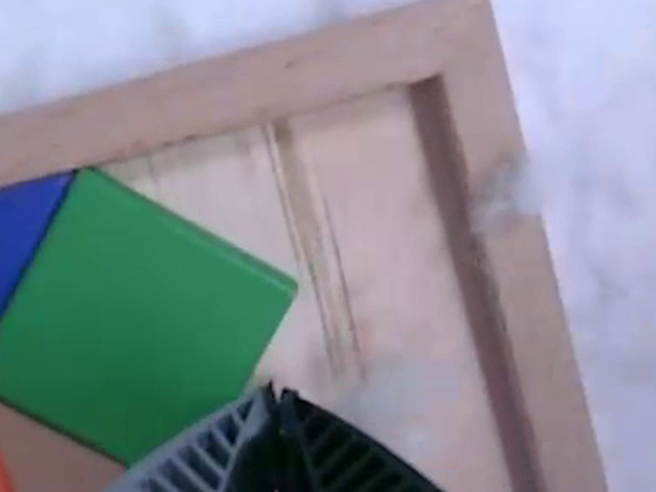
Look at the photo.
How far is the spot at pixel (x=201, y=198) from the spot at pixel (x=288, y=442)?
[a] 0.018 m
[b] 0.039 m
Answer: b
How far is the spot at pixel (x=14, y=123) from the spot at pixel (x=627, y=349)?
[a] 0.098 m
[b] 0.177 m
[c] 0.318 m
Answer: a
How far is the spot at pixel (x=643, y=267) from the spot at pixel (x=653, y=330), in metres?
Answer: 0.010 m.
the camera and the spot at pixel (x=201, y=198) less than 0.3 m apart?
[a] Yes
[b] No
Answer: a
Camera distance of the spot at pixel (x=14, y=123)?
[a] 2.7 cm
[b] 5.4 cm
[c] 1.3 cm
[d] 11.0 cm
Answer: d
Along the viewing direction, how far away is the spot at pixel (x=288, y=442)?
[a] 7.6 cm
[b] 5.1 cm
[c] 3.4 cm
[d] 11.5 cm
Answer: d
